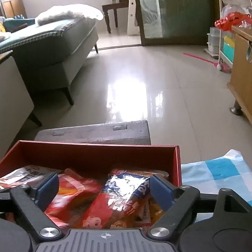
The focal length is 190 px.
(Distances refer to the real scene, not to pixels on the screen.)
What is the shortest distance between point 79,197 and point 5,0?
3.108 metres

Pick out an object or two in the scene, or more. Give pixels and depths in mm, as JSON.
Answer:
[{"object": "open red box", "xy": [96, 146], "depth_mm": 274}, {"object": "blue-and-white checked cloth", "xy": [214, 172], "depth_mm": 285}, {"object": "grey block", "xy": [96, 131], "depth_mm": 416}, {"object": "red-orange packet", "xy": [76, 197], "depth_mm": 222}]

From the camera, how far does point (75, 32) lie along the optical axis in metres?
0.860

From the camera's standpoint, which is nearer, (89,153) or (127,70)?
(89,153)

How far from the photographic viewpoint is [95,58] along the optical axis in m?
1.494

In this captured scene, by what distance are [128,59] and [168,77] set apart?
44.8 centimetres

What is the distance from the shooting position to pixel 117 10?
91.01 inches

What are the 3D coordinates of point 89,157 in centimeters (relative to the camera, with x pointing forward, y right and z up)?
(28.5, -5.7, -4.9)

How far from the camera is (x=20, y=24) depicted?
4.254 ft

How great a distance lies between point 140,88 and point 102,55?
729mm

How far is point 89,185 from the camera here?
0.833 ft

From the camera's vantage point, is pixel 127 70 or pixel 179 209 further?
pixel 127 70

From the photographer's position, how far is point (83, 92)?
3.498 feet

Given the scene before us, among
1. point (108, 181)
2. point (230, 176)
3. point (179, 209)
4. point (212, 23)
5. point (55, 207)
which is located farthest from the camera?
point (212, 23)

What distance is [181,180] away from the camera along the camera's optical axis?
205mm

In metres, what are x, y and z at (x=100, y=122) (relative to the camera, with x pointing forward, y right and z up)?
(0.835, -0.115, 0.015)

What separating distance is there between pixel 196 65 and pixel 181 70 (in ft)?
0.477

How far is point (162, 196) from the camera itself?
0.343 ft
